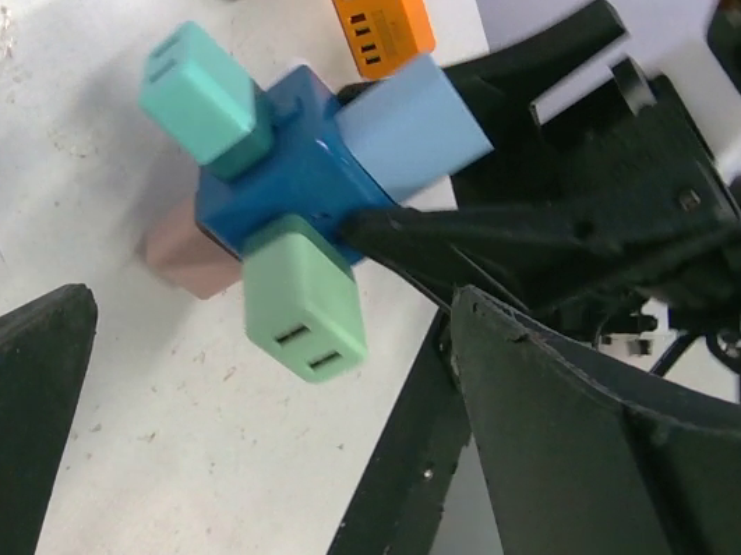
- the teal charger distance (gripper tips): 8.2 centimetres.
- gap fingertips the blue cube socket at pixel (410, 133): 9.6 centimetres.
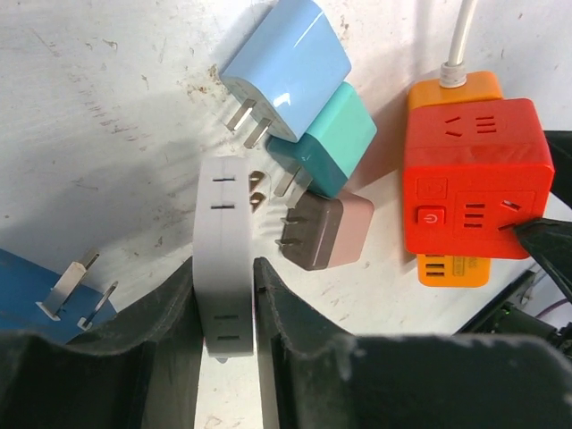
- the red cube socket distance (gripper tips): 11.8 centimetres.
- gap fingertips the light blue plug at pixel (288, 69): 8.0 centimetres.
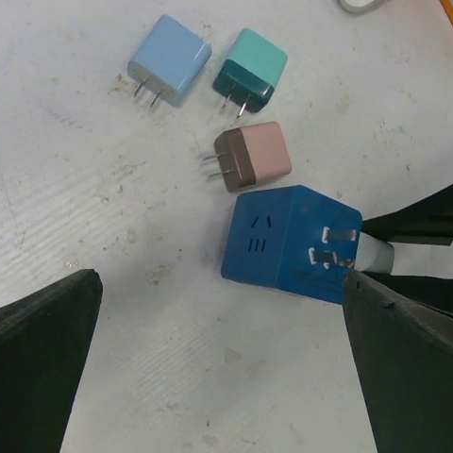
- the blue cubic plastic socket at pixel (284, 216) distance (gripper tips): 9.4 centimetres.
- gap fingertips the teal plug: 18.4 centimetres.
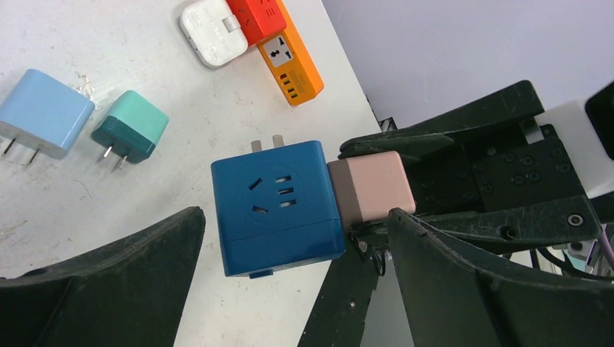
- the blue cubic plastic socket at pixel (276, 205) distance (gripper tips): 1.0 centimetres.
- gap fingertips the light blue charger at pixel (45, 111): 18.1 centimetres.
